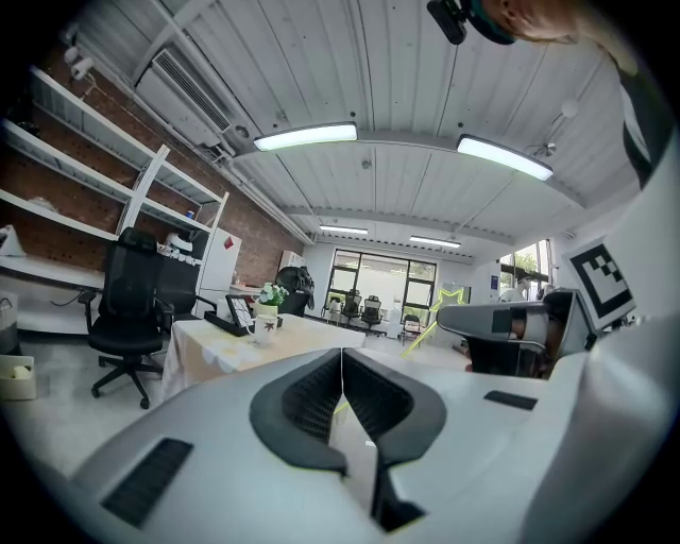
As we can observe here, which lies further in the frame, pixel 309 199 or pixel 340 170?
pixel 309 199

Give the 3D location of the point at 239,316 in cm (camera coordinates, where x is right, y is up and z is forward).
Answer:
(-38.8, -17.2, 55.3)

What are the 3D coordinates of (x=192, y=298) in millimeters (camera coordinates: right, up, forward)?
(-1547, -276, 1332)

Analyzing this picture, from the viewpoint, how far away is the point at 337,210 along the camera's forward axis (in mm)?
3560

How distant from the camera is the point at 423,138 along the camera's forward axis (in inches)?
52.21

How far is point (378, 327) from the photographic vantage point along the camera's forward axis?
15.001 feet

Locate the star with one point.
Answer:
(449, 302)

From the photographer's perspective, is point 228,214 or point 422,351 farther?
point 422,351

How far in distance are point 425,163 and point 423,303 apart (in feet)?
12.556

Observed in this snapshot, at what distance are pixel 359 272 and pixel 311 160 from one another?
11.468ft

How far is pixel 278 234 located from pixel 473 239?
503.0 cm

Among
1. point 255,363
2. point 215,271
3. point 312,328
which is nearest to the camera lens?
point 255,363

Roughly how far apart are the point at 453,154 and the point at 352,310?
433.6 centimetres

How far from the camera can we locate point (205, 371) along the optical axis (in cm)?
32.9

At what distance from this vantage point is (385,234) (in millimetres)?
4379

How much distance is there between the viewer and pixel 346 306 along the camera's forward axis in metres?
4.841

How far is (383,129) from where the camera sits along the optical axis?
1.449 m

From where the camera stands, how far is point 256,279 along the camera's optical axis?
3489 mm

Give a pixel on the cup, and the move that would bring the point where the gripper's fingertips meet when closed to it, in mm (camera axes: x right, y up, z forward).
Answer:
[259, 329], offset (-281, -146, 389)
